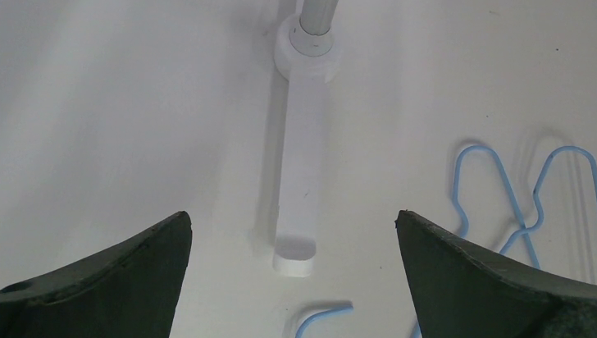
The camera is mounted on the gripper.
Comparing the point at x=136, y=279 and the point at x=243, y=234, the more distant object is the point at x=243, y=234.
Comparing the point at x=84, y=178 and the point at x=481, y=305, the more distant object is the point at x=84, y=178.
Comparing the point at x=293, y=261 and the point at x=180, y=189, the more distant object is the point at x=180, y=189.
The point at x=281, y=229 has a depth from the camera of 25 cm.
